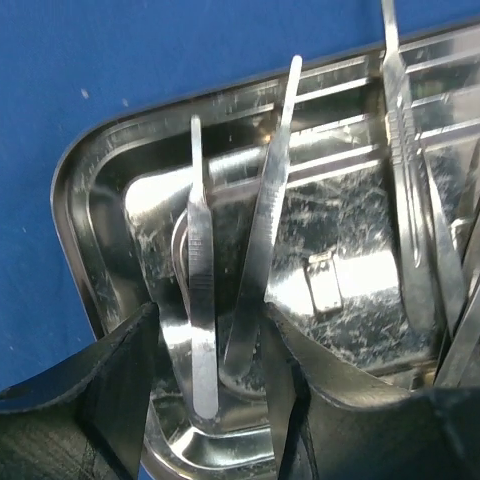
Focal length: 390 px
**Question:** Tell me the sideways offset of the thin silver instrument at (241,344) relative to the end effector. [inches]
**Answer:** 0.5 right

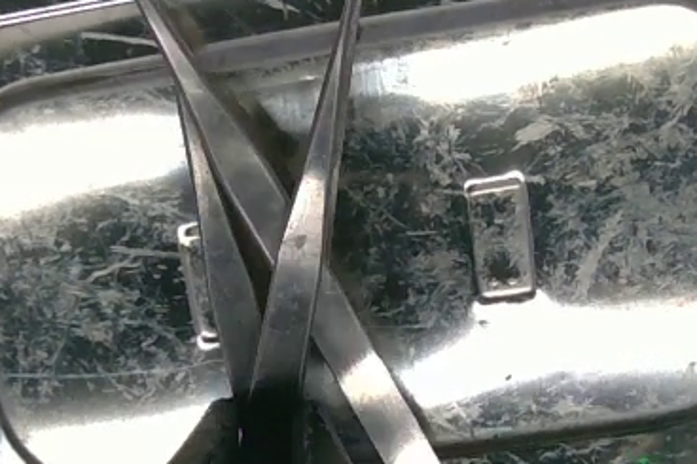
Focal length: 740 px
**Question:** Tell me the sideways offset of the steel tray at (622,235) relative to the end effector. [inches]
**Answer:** 2.8 right

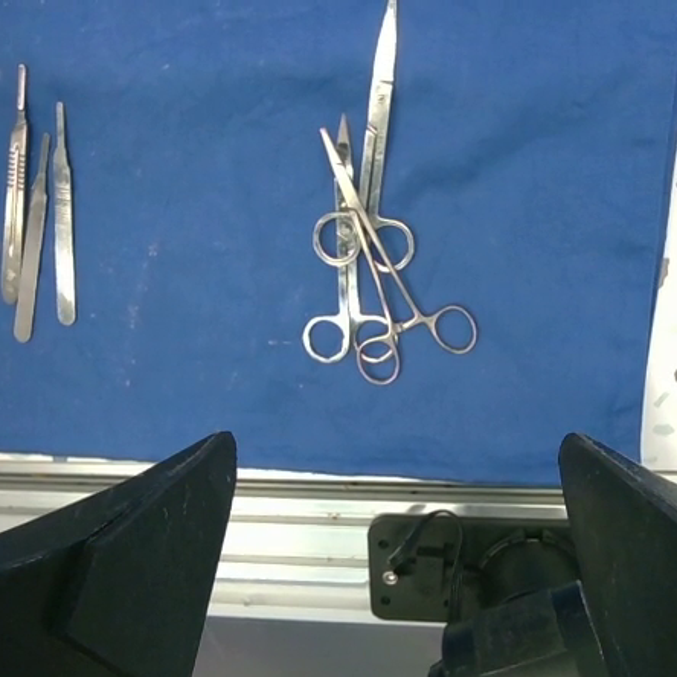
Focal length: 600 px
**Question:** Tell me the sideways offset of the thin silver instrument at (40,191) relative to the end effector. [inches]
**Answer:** 8.1 left

